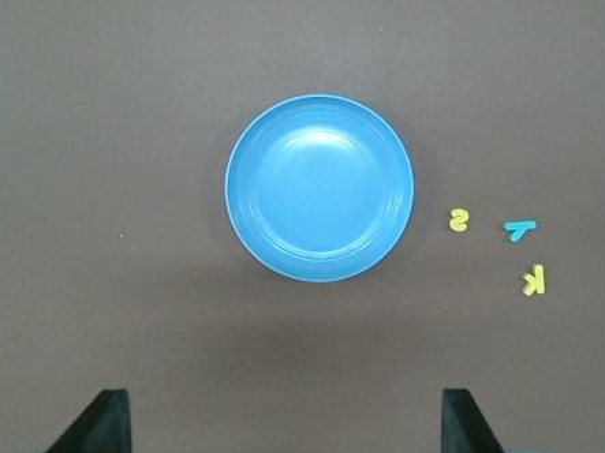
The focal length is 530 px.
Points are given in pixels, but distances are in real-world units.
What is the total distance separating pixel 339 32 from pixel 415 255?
257 mm

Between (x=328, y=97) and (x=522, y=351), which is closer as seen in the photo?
(x=328, y=97)

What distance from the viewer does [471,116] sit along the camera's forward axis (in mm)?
564

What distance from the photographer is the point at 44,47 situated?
0.56 metres

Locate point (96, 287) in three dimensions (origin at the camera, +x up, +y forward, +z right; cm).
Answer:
(-6.7, 60.1, -22.9)

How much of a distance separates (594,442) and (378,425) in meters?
0.25

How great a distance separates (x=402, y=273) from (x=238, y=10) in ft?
1.10

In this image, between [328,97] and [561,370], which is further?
[561,370]

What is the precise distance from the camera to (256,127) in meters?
0.55

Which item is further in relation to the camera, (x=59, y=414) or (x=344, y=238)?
(x=59, y=414)

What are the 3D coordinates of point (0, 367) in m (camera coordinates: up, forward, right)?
(-0.160, 0.616, -0.342)

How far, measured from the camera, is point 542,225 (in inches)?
22.79

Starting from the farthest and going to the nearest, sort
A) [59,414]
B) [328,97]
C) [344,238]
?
[59,414] > [344,238] > [328,97]

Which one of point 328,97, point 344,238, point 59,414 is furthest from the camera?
point 59,414

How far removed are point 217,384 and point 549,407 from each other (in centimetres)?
38.3

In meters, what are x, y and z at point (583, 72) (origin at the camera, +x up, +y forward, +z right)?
(0.167, 0.554, 0.306)

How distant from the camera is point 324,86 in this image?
0.56 m

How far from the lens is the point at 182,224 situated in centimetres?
58.8

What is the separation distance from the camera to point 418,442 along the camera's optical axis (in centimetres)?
61.8

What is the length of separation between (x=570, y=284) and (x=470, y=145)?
0.20 m

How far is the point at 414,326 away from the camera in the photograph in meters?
0.60

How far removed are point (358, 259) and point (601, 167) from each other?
289 mm

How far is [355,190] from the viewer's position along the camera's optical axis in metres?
0.57
